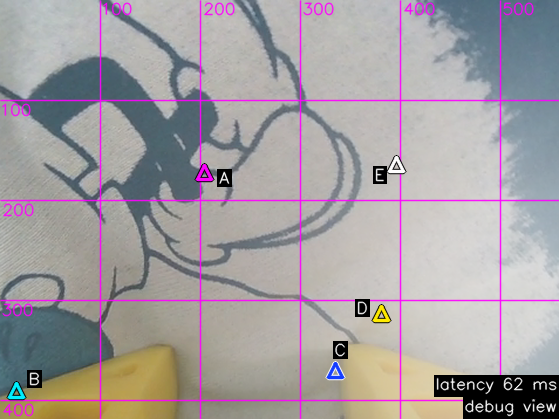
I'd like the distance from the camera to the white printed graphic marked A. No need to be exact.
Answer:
approximately 79 mm
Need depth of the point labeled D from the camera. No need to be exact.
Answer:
approximately 84 mm
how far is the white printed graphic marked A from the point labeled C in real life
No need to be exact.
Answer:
approximately 44 mm
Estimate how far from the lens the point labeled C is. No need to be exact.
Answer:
approximately 87 mm
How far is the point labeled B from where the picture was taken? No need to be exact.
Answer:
approximately 83 mm
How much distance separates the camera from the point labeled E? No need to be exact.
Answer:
approximately 79 mm
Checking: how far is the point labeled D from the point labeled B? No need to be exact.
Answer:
approximately 68 mm
